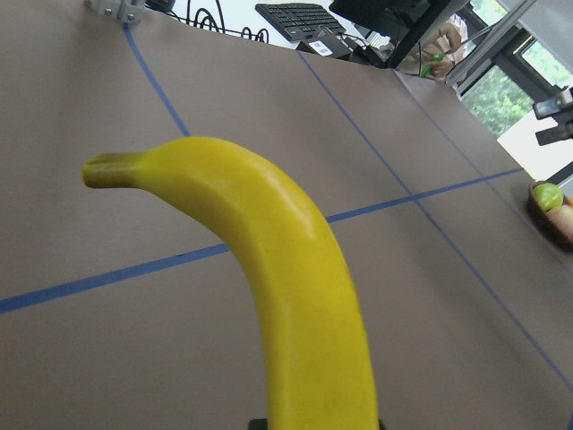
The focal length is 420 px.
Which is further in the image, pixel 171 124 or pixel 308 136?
pixel 308 136

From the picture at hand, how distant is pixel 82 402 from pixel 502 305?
2.083ft

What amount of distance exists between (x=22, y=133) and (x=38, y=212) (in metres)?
0.090

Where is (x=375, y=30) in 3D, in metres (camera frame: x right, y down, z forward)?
(0.265, -0.552, 1.234)

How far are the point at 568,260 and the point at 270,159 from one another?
0.850 meters

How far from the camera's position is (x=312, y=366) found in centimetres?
9.7

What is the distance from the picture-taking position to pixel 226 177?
123 millimetres

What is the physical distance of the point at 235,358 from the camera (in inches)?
14.08

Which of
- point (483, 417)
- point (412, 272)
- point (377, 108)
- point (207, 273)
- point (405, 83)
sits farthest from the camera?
point (405, 83)

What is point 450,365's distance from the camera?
512 mm

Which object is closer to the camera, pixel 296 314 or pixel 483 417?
pixel 296 314

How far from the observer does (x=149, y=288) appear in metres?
0.354

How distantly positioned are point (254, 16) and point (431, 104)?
54.8 cm

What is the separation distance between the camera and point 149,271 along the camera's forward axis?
1.195 ft

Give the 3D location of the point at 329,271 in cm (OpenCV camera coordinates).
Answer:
(1.1, 1.4, 10.8)

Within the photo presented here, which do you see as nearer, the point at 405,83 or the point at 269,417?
the point at 269,417

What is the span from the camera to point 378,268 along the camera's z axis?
0.554 metres

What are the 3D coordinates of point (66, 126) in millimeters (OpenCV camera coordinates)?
(-217, -89, 410)

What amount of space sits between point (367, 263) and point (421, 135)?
52.9cm

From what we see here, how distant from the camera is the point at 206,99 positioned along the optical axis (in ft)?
1.870

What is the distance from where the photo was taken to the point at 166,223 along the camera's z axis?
0.406m

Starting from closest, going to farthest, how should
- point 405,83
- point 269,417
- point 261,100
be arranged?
point 269,417 → point 261,100 → point 405,83

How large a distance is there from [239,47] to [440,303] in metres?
0.533
